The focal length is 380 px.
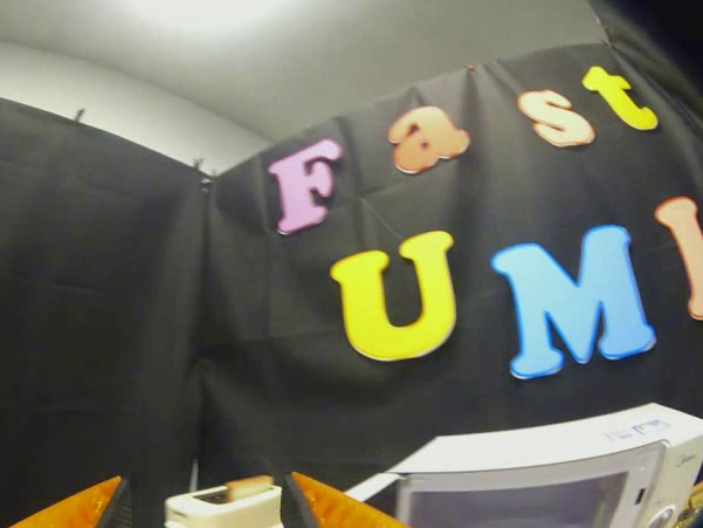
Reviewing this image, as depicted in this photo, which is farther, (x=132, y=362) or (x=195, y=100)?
(x=195, y=100)

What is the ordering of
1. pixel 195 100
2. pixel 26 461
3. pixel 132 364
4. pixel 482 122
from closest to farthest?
pixel 26 461 < pixel 132 364 < pixel 482 122 < pixel 195 100

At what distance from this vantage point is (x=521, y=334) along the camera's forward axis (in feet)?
2.364

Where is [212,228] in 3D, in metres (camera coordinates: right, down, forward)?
(-0.466, -0.147, 1.252)

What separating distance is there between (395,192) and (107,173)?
2.904ft

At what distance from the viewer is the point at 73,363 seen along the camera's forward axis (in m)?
0.700

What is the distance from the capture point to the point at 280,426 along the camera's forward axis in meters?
0.852

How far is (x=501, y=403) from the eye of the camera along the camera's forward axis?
0.679m

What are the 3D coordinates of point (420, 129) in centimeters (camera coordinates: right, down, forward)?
(23.3, -44.9, 106.6)

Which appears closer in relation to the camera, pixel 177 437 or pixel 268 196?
pixel 177 437

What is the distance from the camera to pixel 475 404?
701 millimetres

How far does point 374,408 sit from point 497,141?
32.14 inches

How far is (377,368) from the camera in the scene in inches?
32.63

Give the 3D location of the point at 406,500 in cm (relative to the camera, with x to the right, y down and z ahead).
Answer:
(7.8, 25.6, 31.5)

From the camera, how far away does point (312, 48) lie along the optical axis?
203.8 cm

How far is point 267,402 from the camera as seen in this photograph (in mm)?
900

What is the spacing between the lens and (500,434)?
0.532 metres

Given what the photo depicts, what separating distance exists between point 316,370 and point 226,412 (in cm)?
28.9

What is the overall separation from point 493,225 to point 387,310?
1.115 feet

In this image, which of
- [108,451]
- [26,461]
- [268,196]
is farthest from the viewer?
[268,196]

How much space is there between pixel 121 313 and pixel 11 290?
1.019 feet

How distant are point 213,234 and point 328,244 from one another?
1.447 feet

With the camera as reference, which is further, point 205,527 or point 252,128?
point 252,128
